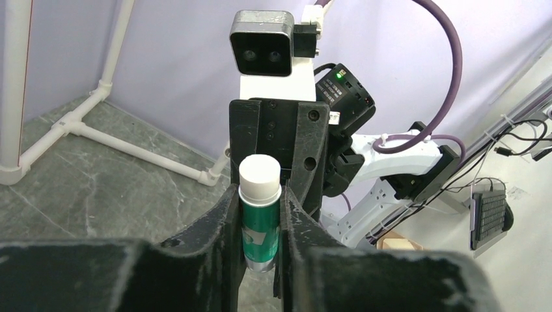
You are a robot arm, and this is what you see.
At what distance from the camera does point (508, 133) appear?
705 mm
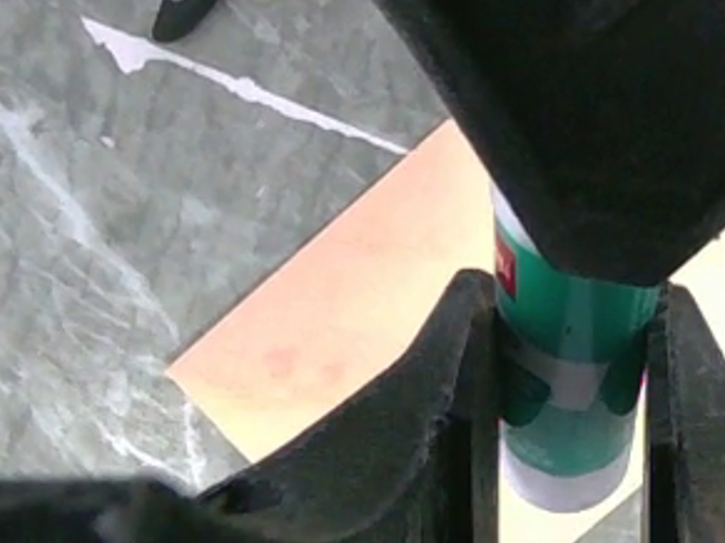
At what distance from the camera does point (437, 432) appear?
94 mm
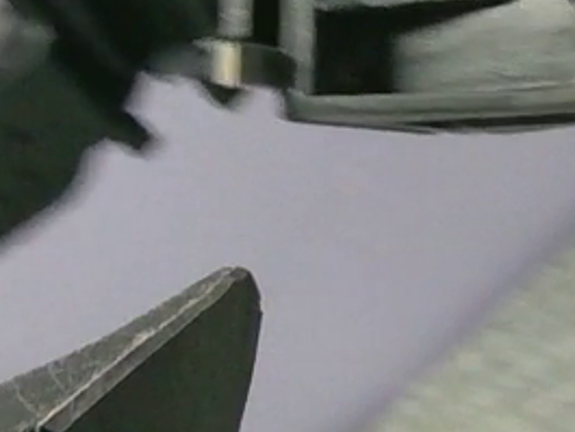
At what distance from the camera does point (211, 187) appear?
743 mm
